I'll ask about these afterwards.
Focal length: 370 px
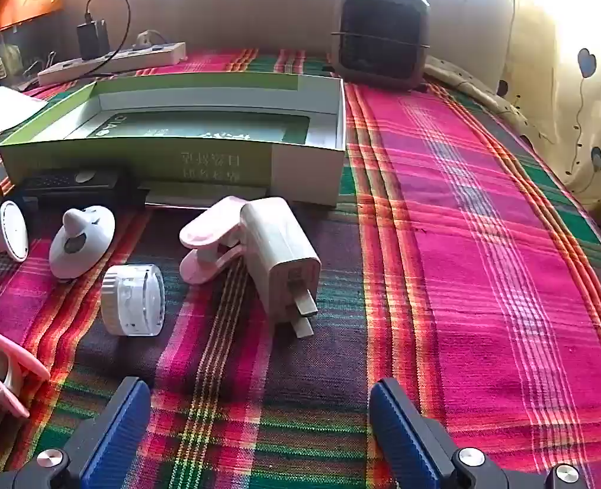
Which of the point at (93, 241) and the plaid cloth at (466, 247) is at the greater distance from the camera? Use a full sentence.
Of the pair the point at (93, 241) and the plaid cloth at (466, 247), the one farther out is the plaid cloth at (466, 247).

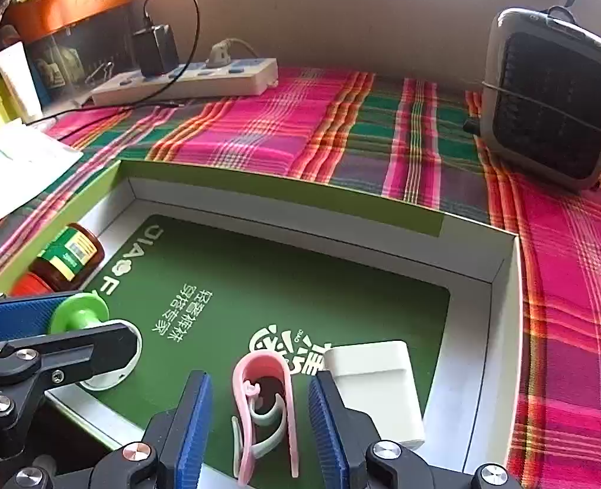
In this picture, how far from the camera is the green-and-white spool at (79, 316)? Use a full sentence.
Relative to the camera, the green-and-white spool at (79, 316) sits at a depth of 13.4 cm.

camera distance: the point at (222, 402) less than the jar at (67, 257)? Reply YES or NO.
YES.

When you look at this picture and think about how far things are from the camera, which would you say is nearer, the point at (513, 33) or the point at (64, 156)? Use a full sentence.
Comparing the point at (513, 33) with the point at (64, 156), the nearer to the camera is the point at (513, 33).

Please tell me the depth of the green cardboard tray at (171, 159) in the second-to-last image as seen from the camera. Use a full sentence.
The camera sees the green cardboard tray at (171, 159) in the second-to-last image at a depth of 19.7 cm.

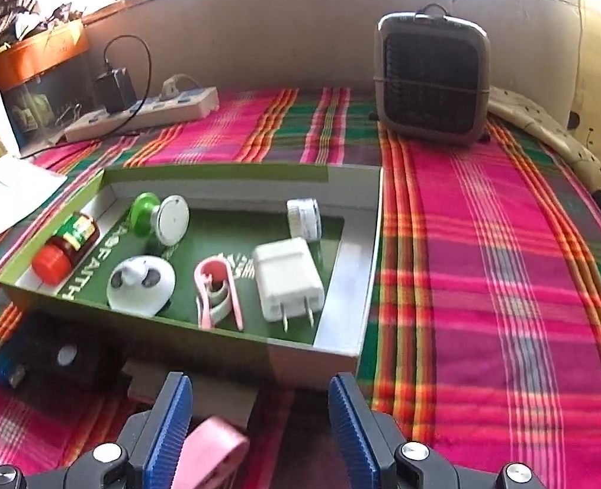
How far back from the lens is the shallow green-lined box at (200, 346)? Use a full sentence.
The depth of the shallow green-lined box at (200, 346) is 15.6 cm.

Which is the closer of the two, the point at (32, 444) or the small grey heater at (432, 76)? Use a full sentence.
Looking at the point at (32, 444) and the small grey heater at (432, 76), what sits nearer the lens is the point at (32, 444).

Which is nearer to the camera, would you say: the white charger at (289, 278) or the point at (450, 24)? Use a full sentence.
Depth-wise, of the white charger at (289, 278) and the point at (450, 24), the nearer is the white charger at (289, 278).

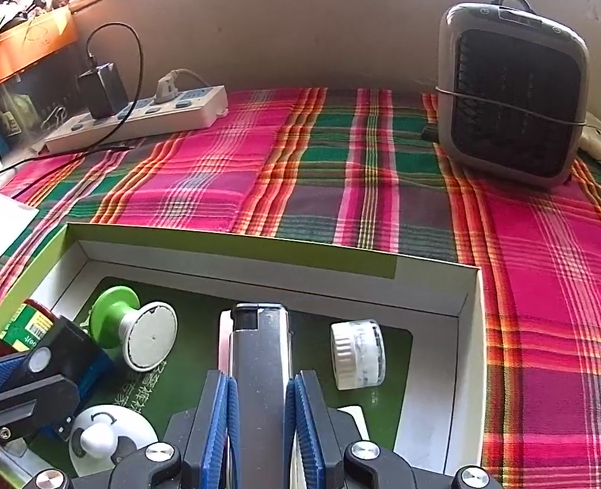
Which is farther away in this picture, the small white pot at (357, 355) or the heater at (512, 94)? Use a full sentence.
Seen from the camera, of the small white pot at (357, 355) and the heater at (512, 94) the further one is the heater.

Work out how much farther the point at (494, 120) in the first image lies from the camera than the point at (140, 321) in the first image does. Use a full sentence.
The camera's distance to the point at (494, 120) in the first image is greater than its distance to the point at (140, 321) in the first image by 28.5 cm.

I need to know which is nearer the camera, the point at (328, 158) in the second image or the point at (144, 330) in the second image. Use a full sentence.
Of the two, the point at (328, 158) in the second image and the point at (144, 330) in the second image, the one nearest the camera is the point at (144, 330) in the second image.

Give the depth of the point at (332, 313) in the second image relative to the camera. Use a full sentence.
The point at (332, 313) in the second image sits 16.6 cm from the camera.

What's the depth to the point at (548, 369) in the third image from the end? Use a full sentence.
The photo places the point at (548, 369) in the third image from the end at a depth of 13.8 cm.

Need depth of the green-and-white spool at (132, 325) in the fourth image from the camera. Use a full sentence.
The green-and-white spool at (132, 325) in the fourth image lies at roughly 13.9 cm from the camera.

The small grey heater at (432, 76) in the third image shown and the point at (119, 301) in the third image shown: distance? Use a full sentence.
The straight-line distance between the small grey heater at (432, 76) in the third image shown and the point at (119, 301) in the third image shown is 33.0 cm.

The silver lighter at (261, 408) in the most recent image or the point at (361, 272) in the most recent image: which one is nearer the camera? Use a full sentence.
Looking at the silver lighter at (261, 408) in the most recent image and the point at (361, 272) in the most recent image, what sits nearer the lens is the silver lighter at (261, 408) in the most recent image.

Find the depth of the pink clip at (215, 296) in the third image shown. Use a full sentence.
Along the camera's viewing axis, the pink clip at (215, 296) in the third image shown is 19.1 cm out.

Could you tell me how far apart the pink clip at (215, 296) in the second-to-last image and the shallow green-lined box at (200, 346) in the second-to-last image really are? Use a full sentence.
In the real scene, the pink clip at (215, 296) in the second-to-last image and the shallow green-lined box at (200, 346) in the second-to-last image are separated by 4.0 cm, point to point.

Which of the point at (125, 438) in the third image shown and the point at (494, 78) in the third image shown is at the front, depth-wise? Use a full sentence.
For the point at (125, 438) in the third image shown versus the point at (494, 78) in the third image shown, closer to the camera is the point at (125, 438) in the third image shown.

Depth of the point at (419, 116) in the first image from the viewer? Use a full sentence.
The photo places the point at (419, 116) in the first image at a depth of 35.2 cm.

